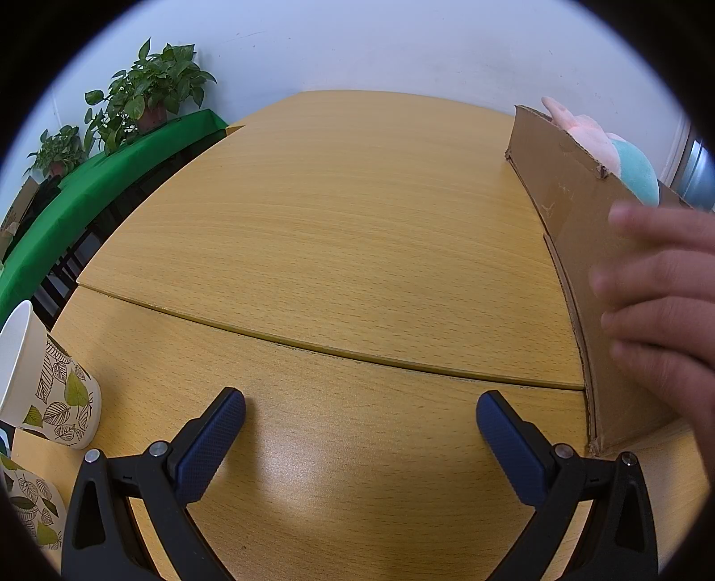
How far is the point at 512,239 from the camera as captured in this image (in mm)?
172

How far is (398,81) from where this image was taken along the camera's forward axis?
21.91 inches

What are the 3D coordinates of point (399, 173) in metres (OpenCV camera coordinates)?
(0.035, -0.120, 0.219)

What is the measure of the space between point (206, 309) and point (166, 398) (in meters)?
0.05

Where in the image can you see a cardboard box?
[577, 250]

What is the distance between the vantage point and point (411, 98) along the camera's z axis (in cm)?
51.8

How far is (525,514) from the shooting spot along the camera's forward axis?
0.07 meters

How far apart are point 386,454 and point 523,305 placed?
4.33 inches

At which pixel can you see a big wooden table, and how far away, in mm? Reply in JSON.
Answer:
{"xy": [340, 233], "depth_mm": 167}

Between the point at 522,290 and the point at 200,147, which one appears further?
the point at 200,147

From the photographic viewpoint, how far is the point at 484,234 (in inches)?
6.82

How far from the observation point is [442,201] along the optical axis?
0.627ft

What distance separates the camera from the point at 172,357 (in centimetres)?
11.5

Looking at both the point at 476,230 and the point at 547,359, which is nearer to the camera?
the point at 547,359

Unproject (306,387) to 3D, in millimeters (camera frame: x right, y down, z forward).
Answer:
(-22, 32, 110)

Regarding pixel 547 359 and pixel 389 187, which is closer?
pixel 547 359

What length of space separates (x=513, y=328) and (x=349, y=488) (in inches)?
4.27

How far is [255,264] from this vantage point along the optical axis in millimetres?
150

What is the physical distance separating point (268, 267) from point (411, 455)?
0.392ft
